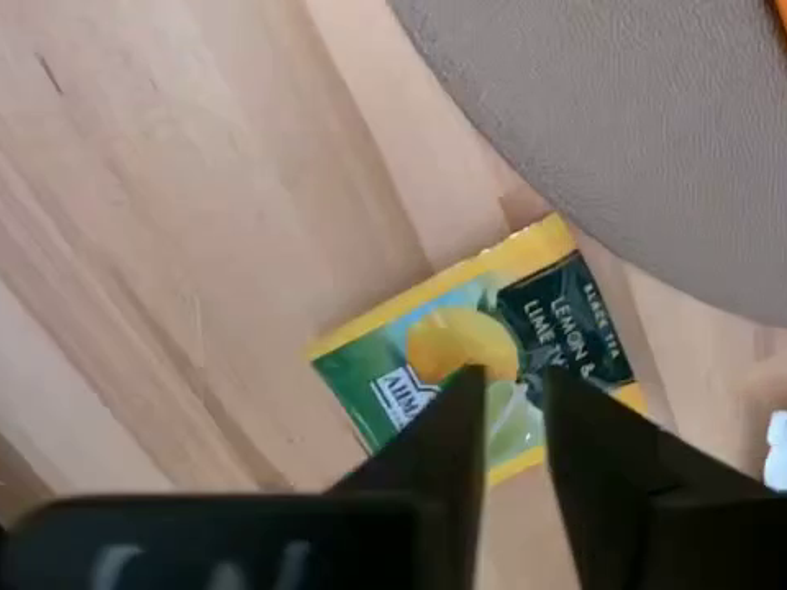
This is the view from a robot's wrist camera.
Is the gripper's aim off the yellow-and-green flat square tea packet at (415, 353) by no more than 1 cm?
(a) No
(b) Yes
(a)
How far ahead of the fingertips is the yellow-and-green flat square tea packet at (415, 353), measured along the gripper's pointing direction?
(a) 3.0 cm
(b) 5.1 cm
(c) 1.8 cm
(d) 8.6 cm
(a)
